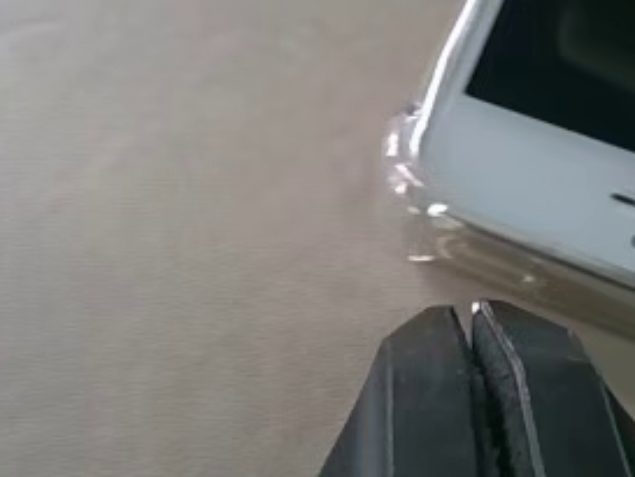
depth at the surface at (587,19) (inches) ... 4.7
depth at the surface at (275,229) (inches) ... 4.5
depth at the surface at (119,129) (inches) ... 4.8
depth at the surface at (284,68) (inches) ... 5.0
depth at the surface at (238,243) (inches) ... 4.4
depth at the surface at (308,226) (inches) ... 4.5
